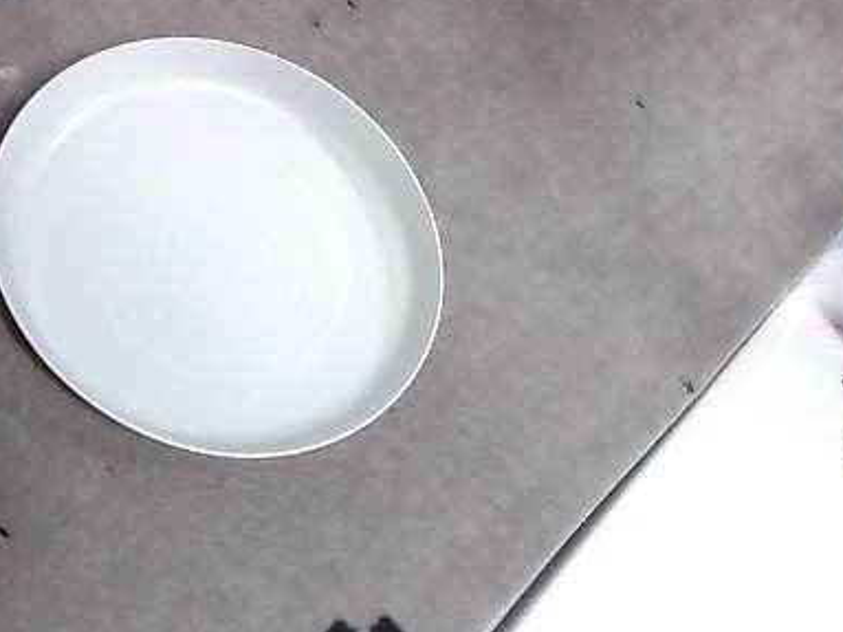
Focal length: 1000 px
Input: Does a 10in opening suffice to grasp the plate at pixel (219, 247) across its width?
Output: yes
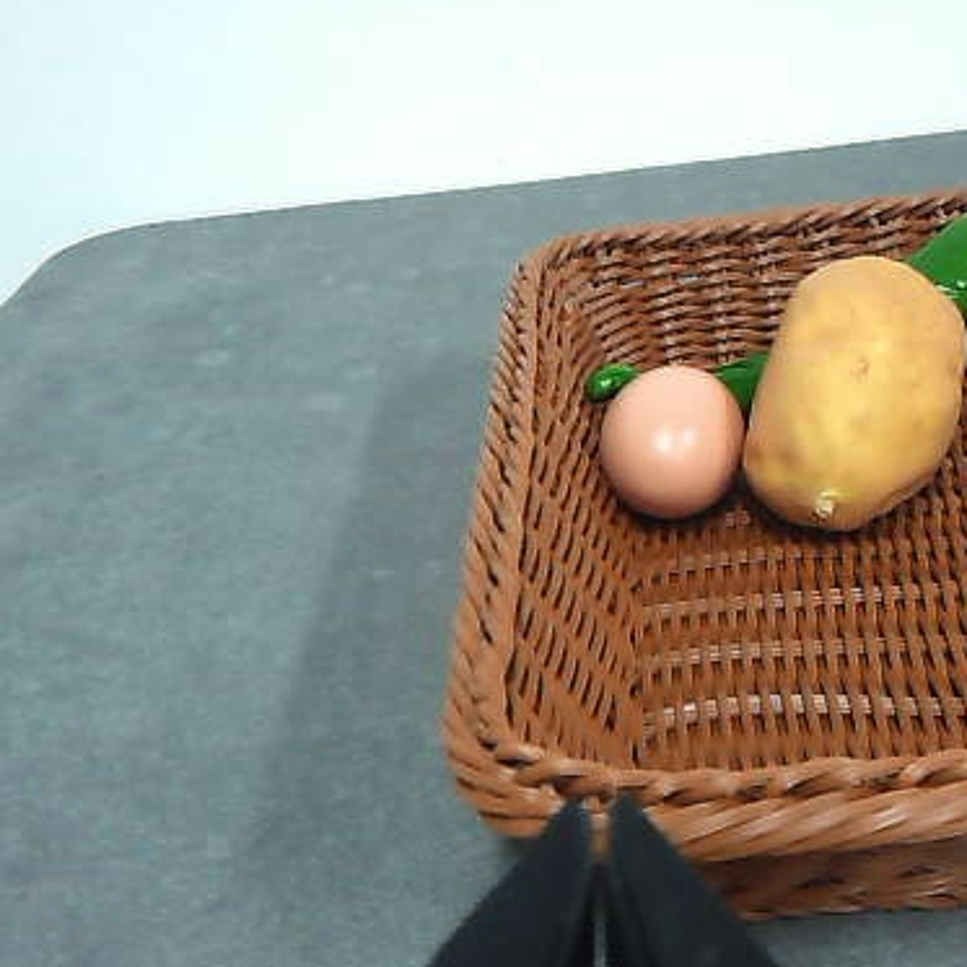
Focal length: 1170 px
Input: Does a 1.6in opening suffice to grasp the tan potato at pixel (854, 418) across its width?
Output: no
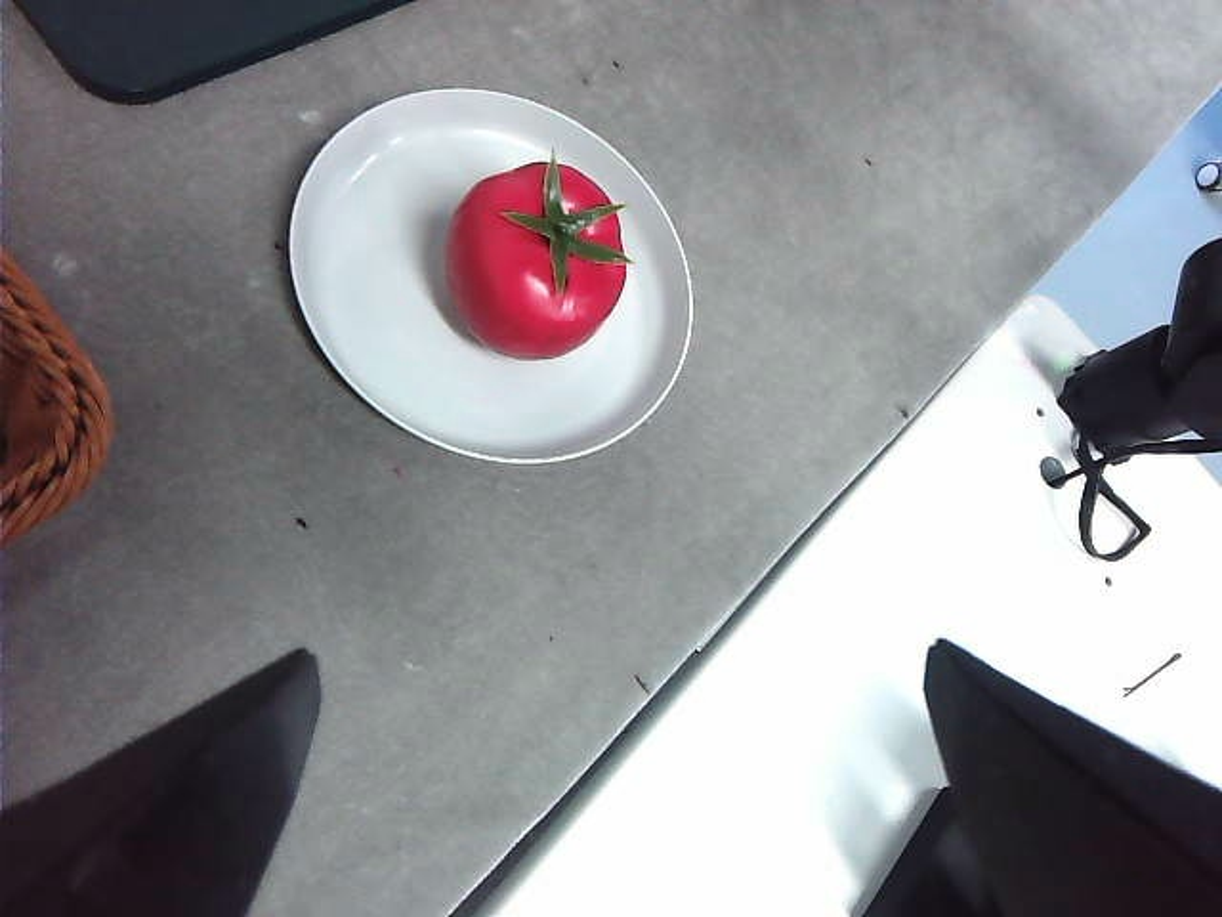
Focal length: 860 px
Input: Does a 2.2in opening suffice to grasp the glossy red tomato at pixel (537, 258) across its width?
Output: no
